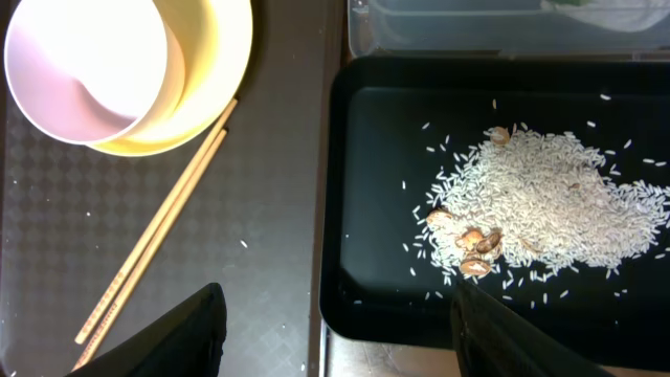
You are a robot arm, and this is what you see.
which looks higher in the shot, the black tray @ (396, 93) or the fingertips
The black tray @ (396, 93) is higher in the shot.
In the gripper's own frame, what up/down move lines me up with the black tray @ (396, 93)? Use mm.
The gripper should go 29 mm up.
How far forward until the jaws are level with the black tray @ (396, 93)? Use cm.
Roughly 19.1 cm ahead of the tips.
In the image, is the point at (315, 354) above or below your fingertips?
The point at (315, 354) appears below the fingertips in the image.
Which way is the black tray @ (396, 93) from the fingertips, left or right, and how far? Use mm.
Should be 47 mm right.
